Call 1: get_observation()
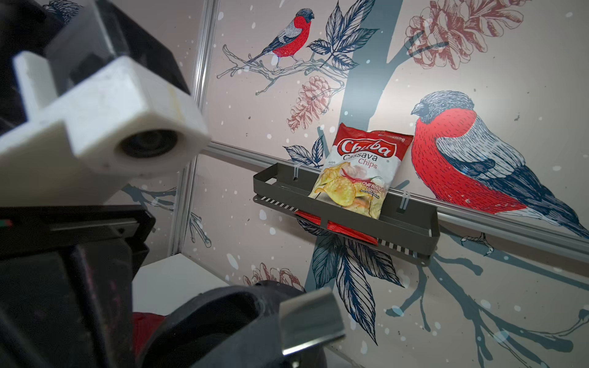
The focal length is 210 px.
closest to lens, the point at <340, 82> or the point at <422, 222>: The point at <422, 222>.
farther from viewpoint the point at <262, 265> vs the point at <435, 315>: The point at <262, 265>.
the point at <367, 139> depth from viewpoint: 51.6 cm.
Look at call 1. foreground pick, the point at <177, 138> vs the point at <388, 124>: The point at <177, 138>.
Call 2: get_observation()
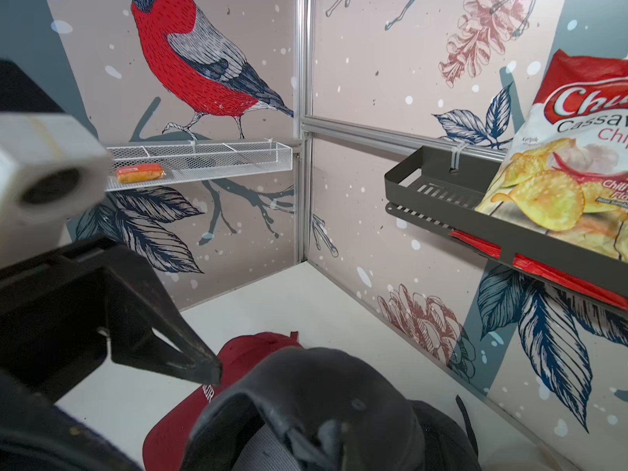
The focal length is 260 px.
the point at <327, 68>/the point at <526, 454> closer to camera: The point at <526, 454>.
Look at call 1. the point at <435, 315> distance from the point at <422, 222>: 23.3 cm.
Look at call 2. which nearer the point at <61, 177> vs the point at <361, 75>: The point at <61, 177>.
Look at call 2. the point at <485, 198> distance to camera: 34.0 cm.
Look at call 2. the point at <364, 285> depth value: 76.2 cm.
